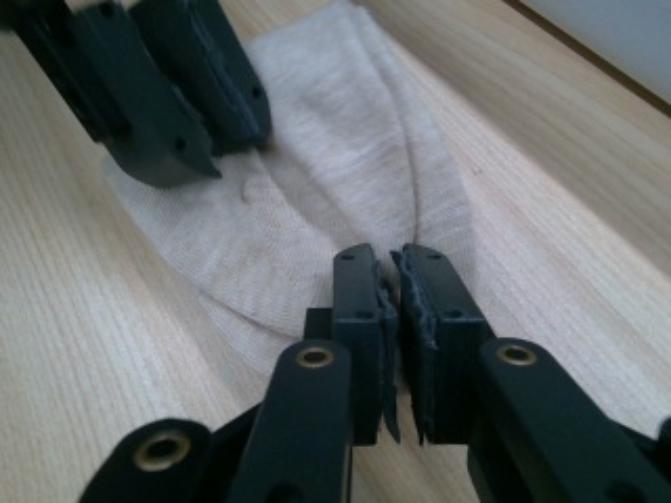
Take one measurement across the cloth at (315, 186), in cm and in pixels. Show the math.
True span ~ 7.5 cm
Edges: (176, 268), (430, 120)
Span in pixels = sqrt((430 - 176)**2 + (268 - 120)**2) = 294 px
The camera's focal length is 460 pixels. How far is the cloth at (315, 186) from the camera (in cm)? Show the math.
Distance = focal length * true span / span in pixels = 460 * 7.5 / 294 = 11.7 cm
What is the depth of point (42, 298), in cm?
12.7
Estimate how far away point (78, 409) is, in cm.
11.3
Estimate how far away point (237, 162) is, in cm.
12.1
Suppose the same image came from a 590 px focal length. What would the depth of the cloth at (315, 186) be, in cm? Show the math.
Distance = focal length * true span / span in pixels = 590 * 7.5 / 294 = 15.1 cm
